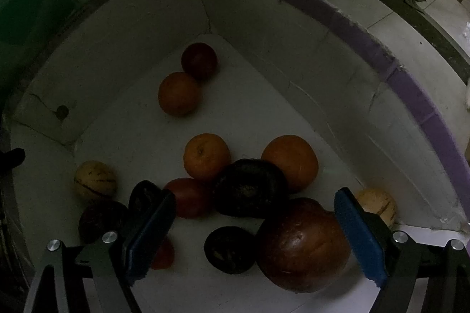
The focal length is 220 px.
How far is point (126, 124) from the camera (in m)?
0.22
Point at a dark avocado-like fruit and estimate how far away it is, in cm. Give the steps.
Location: (251, 188)
Edge pixels: (212, 186), (288, 189)
Size in pixels = √((288 − 212)² + (189 − 186)²) = 76 px
Real size ≈ 5.5 cm
Depth = focal length × real size ÷ size in pixels = 220 × 5.5 ÷ 76 = 15.9 cm
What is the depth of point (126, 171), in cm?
19.8
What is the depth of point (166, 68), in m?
0.23
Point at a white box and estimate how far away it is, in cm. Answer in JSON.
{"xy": [434, 110], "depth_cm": 7.7}
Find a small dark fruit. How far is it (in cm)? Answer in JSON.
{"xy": [230, 250], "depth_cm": 14.7}
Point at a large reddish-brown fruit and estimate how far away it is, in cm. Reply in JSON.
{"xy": [303, 245], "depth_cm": 11.5}
